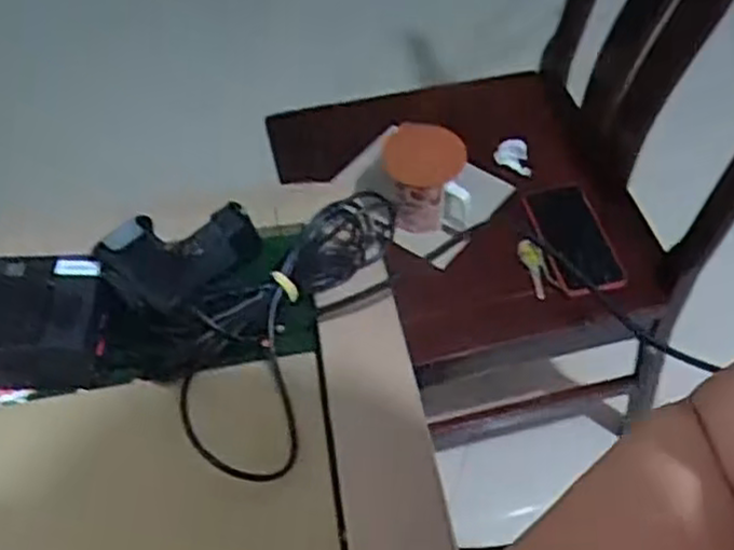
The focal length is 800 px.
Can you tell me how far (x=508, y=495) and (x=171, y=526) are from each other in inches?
43.56

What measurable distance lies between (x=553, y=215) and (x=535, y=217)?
3.7 centimetres

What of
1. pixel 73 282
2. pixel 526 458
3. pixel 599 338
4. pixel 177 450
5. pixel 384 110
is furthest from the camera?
pixel 526 458

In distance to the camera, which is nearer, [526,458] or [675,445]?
[675,445]

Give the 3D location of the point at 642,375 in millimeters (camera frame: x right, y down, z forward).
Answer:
(387, 142, 1102)

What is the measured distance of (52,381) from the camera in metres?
0.506

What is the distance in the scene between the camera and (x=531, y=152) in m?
1.027

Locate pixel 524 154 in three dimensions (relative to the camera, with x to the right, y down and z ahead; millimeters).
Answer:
(201, -154, 1019)

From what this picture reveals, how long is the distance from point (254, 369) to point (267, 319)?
1.23 inches

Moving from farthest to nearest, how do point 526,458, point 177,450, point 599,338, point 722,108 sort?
point 526,458
point 599,338
point 722,108
point 177,450

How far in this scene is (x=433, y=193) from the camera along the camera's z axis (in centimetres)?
93.2

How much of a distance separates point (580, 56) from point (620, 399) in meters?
0.505

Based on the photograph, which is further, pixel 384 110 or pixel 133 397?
pixel 384 110

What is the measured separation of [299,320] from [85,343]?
0.419ft

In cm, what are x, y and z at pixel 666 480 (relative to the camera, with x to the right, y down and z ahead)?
(13.0, 8.9, 33.8)

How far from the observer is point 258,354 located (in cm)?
50.4

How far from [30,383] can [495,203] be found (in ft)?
2.066

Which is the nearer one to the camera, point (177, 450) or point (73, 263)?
point (177, 450)

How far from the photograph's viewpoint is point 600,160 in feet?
3.360

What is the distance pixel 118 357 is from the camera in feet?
1.722

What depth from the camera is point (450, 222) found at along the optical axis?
980 mm

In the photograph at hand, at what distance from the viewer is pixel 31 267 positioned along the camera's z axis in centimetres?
50.9

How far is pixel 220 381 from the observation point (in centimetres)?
49.2
